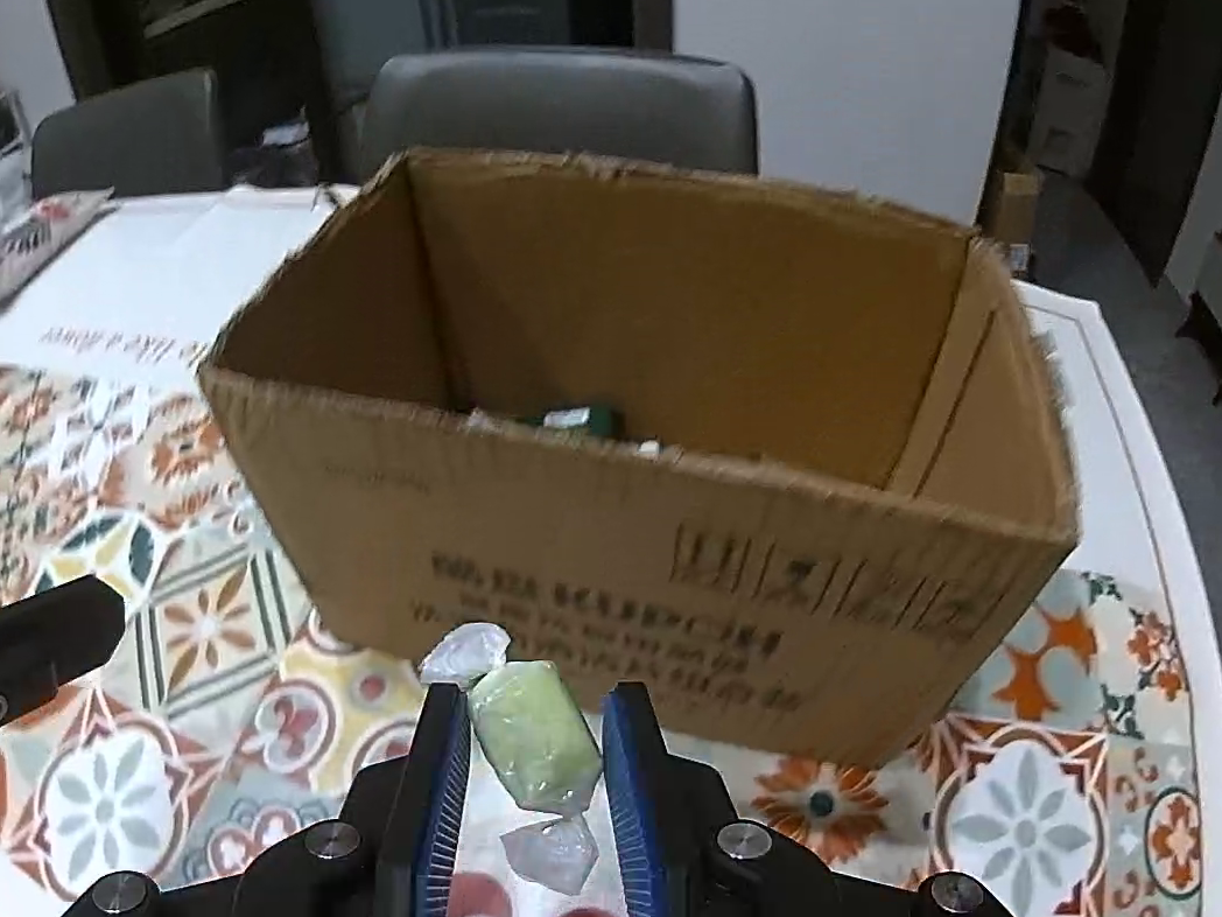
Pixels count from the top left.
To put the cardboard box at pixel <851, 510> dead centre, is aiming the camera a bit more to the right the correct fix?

yes

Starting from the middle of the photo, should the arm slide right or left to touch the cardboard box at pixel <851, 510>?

right

